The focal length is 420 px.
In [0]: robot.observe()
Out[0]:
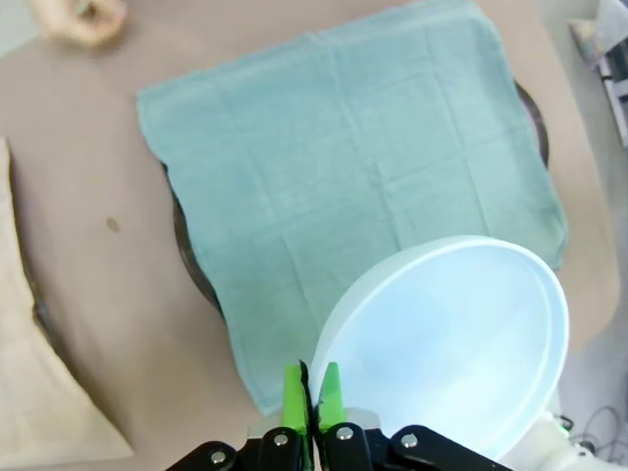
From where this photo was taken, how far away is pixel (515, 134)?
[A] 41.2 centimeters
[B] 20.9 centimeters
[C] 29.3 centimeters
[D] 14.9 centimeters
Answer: A
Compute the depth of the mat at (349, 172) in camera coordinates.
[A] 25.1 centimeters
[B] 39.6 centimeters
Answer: B
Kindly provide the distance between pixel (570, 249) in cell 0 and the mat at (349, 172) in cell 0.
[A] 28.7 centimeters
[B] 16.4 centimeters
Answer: A
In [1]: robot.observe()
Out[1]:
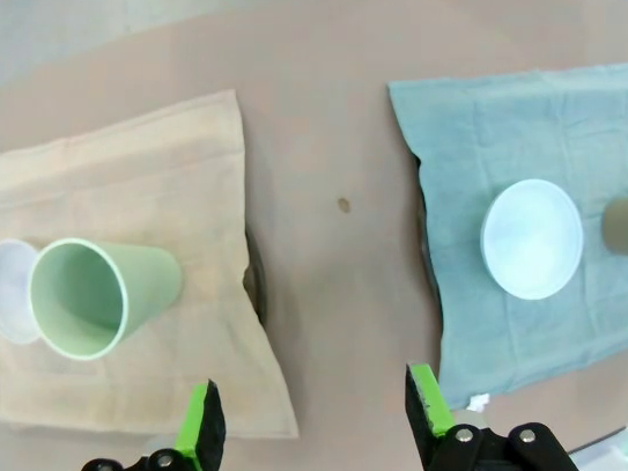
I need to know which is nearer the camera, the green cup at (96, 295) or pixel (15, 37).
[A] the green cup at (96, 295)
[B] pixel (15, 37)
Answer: A
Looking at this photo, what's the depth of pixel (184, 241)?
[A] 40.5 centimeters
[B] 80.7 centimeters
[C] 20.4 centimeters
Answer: A
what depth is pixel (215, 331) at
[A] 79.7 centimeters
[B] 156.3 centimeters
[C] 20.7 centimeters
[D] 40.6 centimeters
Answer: D
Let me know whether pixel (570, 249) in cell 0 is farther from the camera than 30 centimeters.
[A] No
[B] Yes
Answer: B
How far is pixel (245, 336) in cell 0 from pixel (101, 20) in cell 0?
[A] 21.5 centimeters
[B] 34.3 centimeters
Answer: B
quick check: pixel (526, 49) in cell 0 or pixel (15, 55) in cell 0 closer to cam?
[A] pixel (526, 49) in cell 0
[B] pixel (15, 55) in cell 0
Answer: B
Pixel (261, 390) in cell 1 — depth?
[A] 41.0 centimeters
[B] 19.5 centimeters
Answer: A
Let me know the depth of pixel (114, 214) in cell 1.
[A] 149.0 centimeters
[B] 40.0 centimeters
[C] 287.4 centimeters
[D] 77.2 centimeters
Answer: B
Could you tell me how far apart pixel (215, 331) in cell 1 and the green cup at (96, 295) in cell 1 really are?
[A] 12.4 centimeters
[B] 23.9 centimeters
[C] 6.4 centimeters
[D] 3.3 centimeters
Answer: A
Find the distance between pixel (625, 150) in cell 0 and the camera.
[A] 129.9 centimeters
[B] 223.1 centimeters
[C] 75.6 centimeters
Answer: A
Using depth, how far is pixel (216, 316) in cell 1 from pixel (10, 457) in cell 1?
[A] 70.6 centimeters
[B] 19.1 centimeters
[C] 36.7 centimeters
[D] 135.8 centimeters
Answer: C
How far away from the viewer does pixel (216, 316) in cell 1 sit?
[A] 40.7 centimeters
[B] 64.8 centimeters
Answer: A
